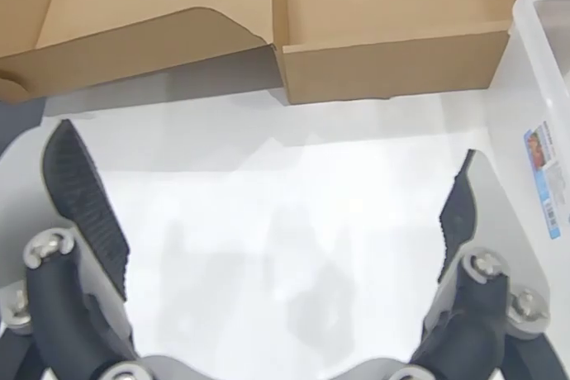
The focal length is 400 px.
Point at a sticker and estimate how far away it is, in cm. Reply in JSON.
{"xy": [544, 164], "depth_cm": 19.7}
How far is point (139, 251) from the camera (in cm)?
26.4
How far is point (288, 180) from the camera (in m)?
0.275
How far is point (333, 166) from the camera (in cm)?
27.5
